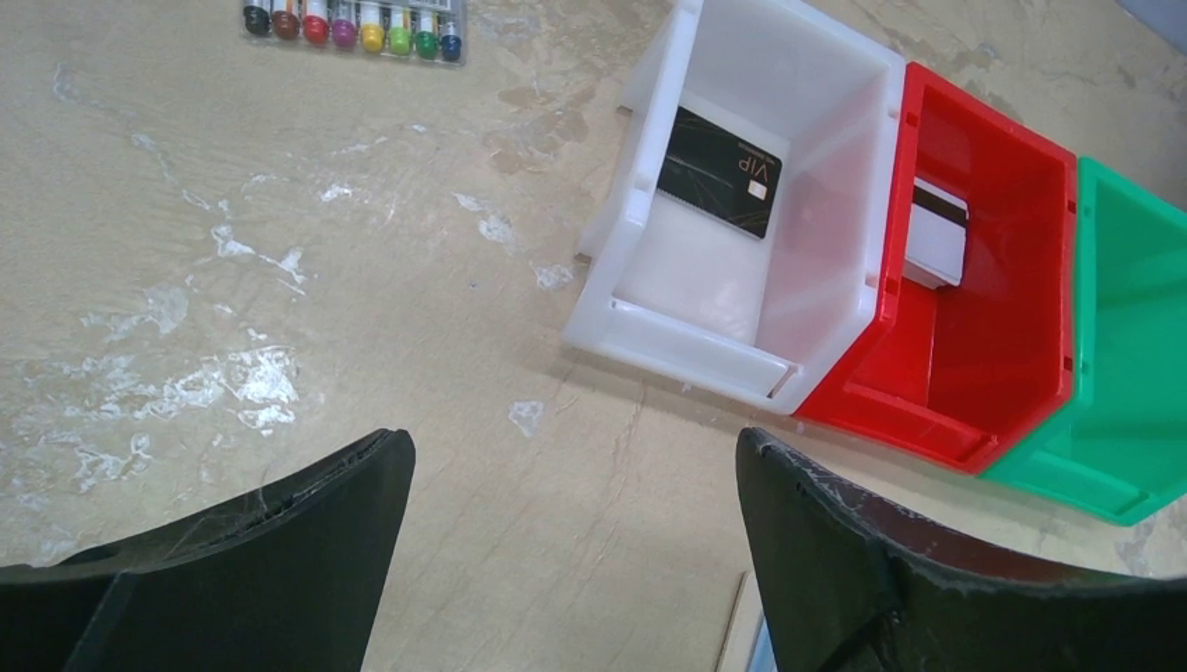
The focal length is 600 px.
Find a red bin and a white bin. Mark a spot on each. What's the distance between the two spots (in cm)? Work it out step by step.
Red bin: pixel (949, 378), depth ≈ 34.6 cm
White bin: pixel (731, 311), depth ≈ 32.5 cm
Gap in the image plane ≈ 13.7 cm
Depth gap = 34.6 - 32.5 = 2.1 cm
Total distance = √(gap in the image plane² + depth gap²) = √(13.7² + 2.1²) = 13.9 cm
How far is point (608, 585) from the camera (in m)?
0.279
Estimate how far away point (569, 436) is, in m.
0.285
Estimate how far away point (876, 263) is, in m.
0.264
